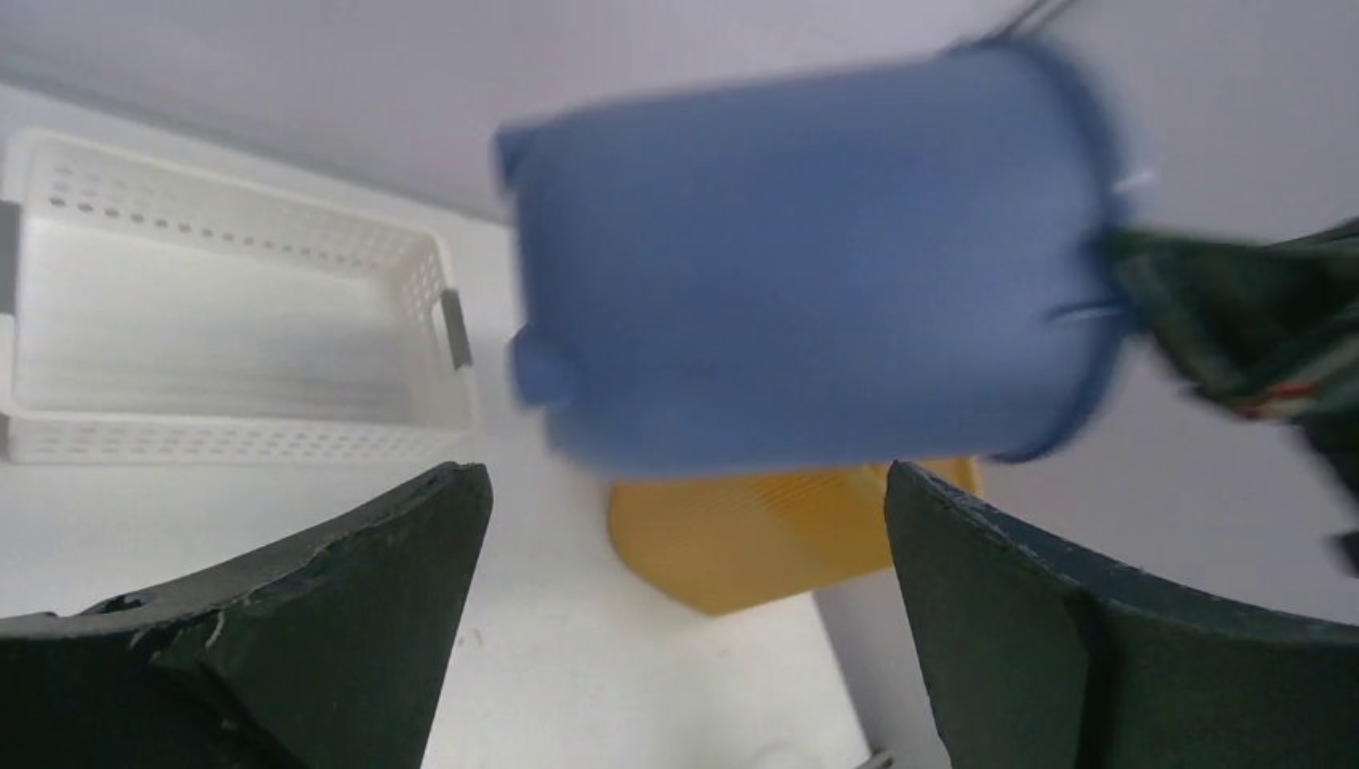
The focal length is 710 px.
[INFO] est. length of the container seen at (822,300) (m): 0.244
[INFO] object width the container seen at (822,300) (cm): 17.3
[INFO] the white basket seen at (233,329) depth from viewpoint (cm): 55.6
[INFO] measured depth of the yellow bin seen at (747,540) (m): 0.628
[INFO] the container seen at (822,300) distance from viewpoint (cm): 29.1
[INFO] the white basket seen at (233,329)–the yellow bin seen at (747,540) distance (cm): 45.7
